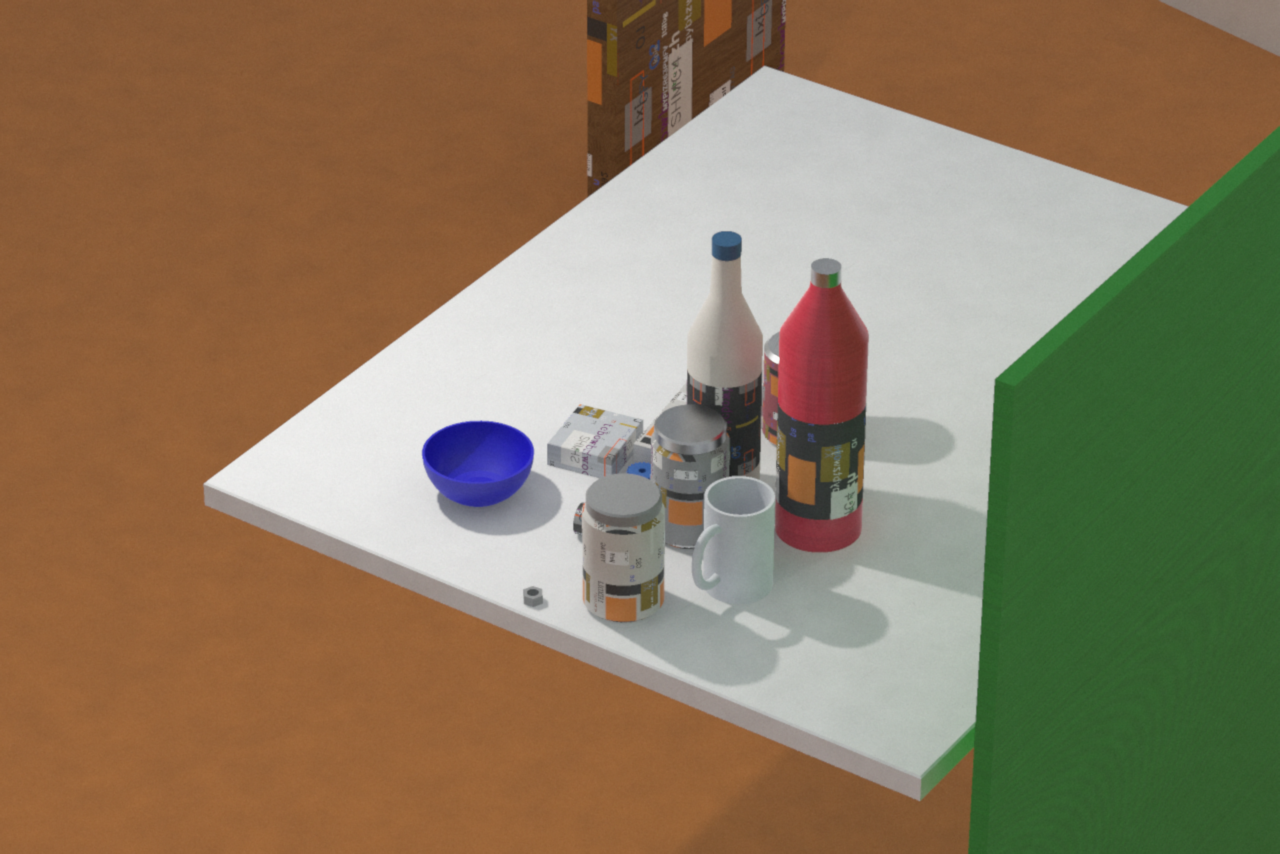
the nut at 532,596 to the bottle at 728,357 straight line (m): 0.31
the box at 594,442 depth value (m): 4.64
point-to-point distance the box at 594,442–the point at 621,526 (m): 0.29
